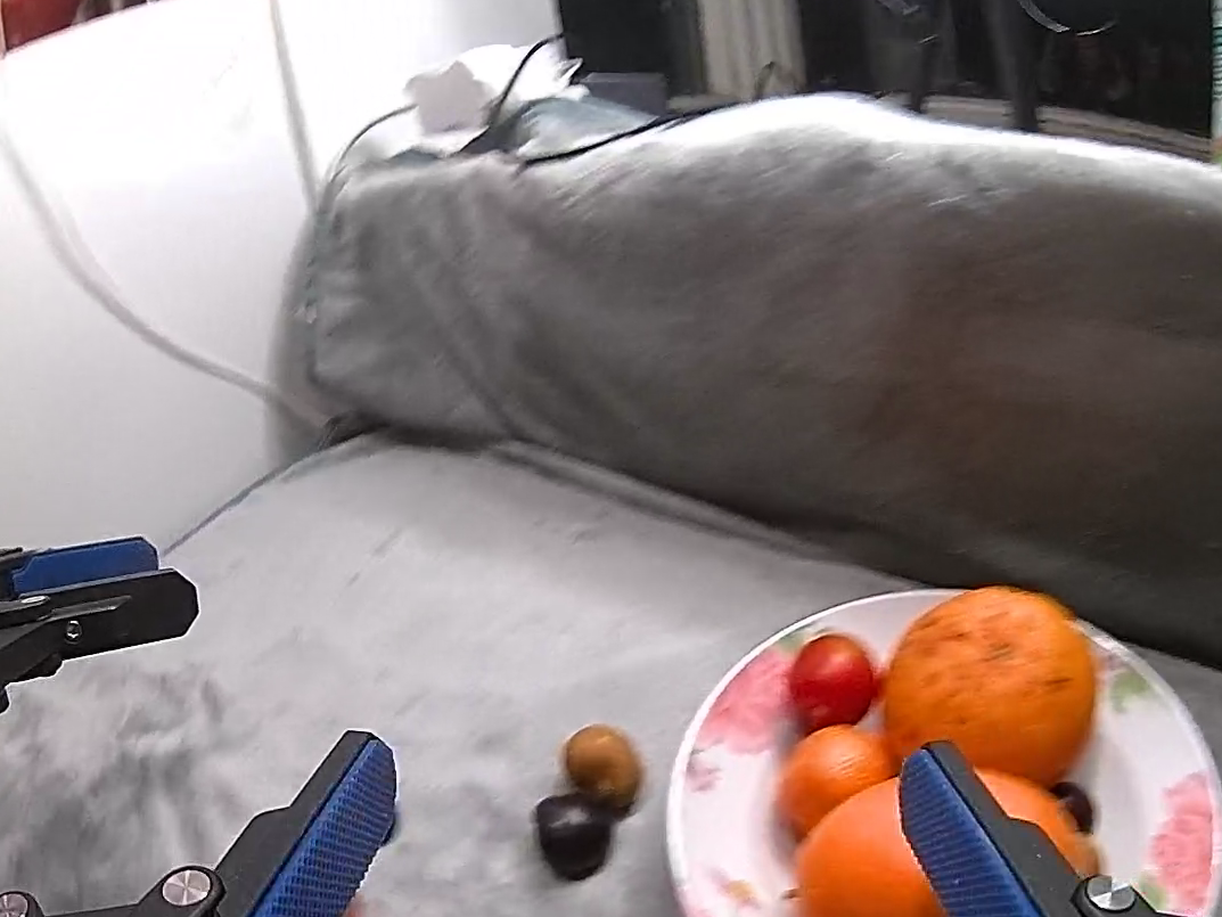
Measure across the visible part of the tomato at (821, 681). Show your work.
Real size ≈ 2.9 cm
Edge pixels: (788, 687), (876, 672)
Size in pixels = √((876 - 788)² + (687 - 672)²) = 89 px
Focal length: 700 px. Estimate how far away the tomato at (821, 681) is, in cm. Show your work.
Depth = focal length · real size / size in pixels = 700 · 2.9 / 89 = 22.8 cm
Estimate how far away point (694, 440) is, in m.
0.346
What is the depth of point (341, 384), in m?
0.456
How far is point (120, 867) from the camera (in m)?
0.215
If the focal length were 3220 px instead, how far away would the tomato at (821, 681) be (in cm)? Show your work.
Depth = focal length · real size / size in pixels = 3220 · 2.9 / 89 = 104.9 cm
